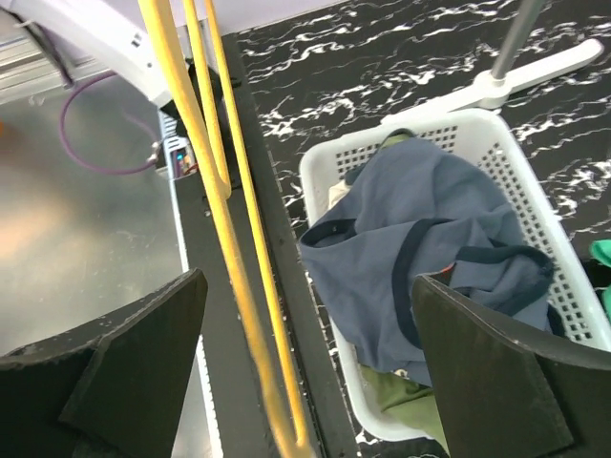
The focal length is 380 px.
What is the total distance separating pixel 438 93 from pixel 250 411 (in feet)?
1.845

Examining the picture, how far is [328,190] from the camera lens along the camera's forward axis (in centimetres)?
50.4

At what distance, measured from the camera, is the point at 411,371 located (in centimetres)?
34.8

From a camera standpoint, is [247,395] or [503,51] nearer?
[247,395]

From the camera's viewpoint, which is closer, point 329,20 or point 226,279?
point 226,279

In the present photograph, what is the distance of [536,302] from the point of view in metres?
0.334

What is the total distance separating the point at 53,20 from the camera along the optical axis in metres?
0.409

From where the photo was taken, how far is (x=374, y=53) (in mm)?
670

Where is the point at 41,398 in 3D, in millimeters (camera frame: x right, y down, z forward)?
(-42, 26, 59)

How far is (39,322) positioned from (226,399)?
31.2cm

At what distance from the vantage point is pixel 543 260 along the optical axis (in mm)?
345

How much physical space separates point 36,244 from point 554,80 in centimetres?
88.4

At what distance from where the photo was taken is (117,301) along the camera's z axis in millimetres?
543

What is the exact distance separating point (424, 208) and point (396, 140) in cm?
10.0

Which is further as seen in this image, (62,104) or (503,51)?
(62,104)

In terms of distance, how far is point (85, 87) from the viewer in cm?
71.8

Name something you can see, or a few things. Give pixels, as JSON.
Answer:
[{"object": "yellow plastic hanger", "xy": [217, 221]}]

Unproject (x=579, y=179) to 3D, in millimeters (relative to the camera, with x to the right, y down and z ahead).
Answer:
(391, -77, 536)
